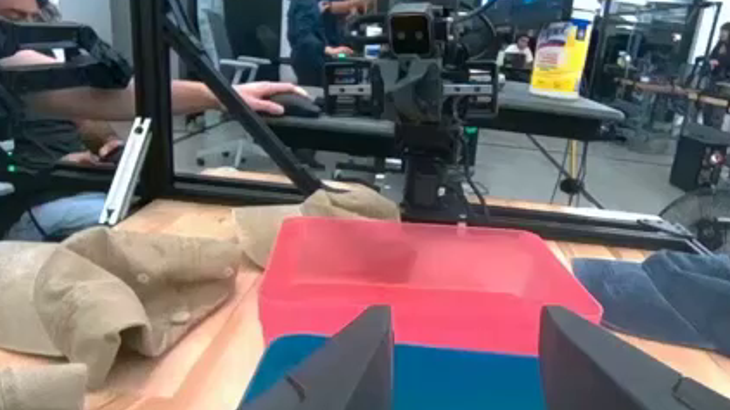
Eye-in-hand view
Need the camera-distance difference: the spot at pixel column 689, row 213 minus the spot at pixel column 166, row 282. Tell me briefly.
2.185 metres more distance.
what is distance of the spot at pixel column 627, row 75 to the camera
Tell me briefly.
Close to 4.867 metres.
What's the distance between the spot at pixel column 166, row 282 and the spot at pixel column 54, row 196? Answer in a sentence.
They're about 0.477 metres apart.
